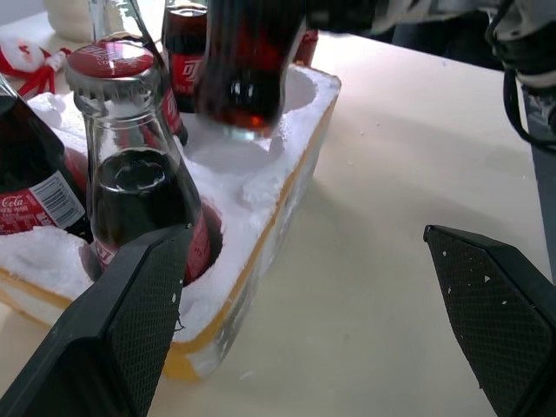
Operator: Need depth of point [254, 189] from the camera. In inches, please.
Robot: 7.0
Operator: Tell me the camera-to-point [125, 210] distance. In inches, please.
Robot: 5.0
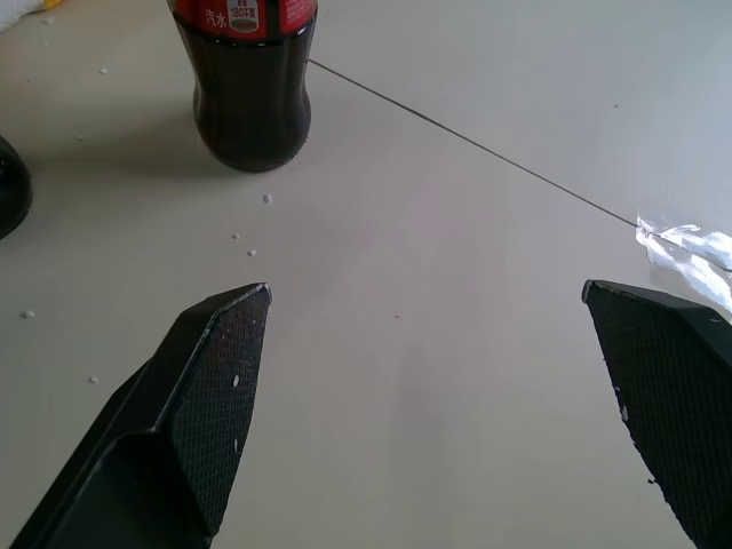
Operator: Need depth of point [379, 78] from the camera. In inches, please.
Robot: 10.8
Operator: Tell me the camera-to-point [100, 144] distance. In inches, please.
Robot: 8.5
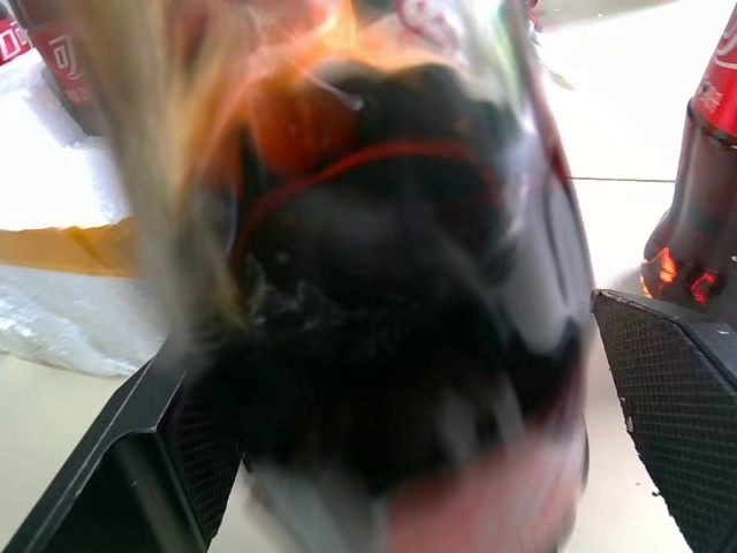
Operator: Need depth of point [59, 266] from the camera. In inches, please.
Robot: 4.9
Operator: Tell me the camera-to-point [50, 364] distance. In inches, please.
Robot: 8.1
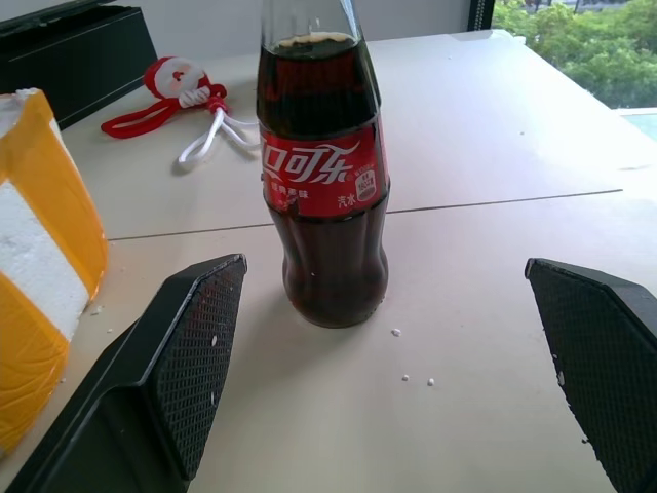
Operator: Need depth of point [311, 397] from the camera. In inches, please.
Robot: 7.2
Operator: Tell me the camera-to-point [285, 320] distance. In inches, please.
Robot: 8.6
